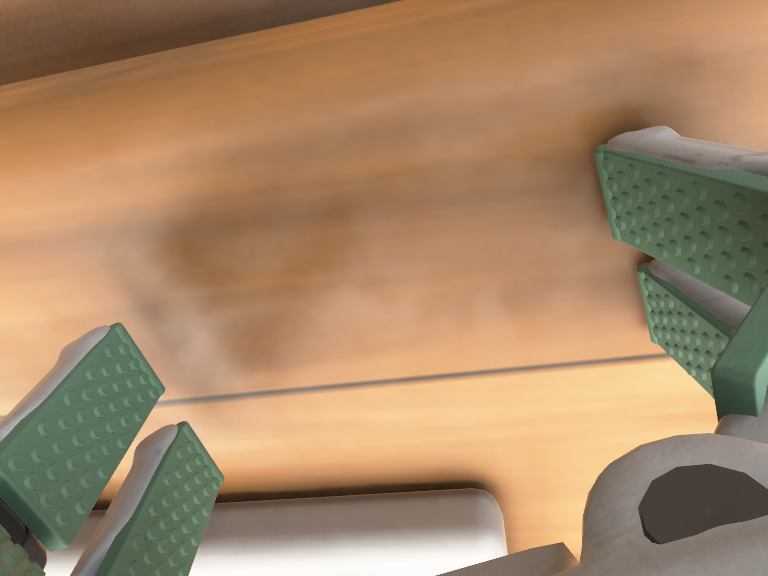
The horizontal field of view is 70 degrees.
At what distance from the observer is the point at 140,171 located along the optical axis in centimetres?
12.2

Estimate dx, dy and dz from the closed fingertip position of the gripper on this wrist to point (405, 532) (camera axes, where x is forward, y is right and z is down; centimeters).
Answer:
(2.7, 0.4, 5.9)

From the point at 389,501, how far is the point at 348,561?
2.0cm

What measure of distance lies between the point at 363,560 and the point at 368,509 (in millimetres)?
14

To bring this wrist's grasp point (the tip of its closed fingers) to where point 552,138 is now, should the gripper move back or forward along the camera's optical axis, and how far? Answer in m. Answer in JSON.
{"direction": "back", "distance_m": 0.018}

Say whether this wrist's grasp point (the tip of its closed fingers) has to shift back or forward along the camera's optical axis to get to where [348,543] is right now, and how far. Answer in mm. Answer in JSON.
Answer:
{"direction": "forward", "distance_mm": 28}

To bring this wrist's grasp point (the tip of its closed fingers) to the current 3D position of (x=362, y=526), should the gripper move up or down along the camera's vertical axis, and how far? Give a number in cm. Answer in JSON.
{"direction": "down", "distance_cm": 5.9}

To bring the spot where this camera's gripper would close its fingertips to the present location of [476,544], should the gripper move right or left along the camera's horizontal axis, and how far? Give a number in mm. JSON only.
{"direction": "right", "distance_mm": 23}

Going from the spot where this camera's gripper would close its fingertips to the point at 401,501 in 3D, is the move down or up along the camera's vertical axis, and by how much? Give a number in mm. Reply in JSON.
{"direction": "down", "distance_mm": 54}

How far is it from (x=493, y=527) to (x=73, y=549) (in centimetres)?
13.0

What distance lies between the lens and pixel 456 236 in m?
0.125

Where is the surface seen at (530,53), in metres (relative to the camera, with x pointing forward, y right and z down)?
(0.105, 0.028, -0.044)

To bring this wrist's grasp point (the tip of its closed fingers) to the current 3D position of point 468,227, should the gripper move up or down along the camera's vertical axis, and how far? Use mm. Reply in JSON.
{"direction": "up", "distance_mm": 23}

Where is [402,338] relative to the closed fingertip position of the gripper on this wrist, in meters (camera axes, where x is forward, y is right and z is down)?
(0.012, 0.003, 0.003)

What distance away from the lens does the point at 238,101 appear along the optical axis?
114 millimetres

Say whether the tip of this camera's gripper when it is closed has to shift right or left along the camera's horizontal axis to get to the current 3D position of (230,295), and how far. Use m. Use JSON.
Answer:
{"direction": "left", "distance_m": 0.040}

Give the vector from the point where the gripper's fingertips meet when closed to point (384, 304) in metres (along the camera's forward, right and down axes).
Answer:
(0.007, -0.002, -0.005)

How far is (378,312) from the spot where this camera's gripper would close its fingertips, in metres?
0.010

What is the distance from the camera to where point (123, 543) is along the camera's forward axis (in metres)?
0.105

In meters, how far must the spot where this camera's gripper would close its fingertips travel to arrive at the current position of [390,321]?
0.010
